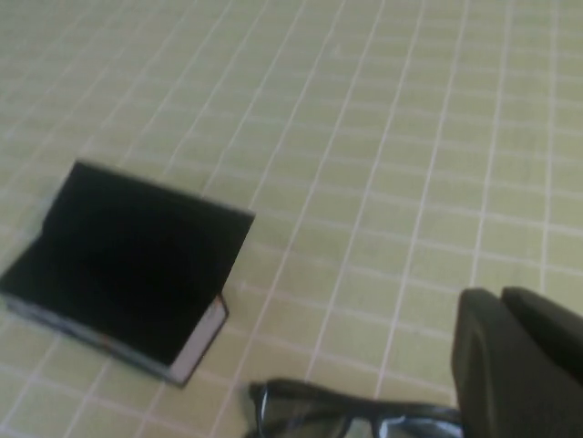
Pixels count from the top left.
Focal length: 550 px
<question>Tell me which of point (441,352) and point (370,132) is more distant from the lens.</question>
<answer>Point (370,132)</answer>
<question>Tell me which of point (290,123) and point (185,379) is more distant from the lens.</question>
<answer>Point (290,123)</answer>
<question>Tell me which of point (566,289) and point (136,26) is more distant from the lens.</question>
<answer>Point (136,26)</answer>
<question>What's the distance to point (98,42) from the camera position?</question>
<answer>67.1 cm</answer>
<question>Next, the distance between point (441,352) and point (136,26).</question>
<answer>53.7 cm</answer>
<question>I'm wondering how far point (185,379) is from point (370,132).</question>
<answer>28.5 cm</answer>
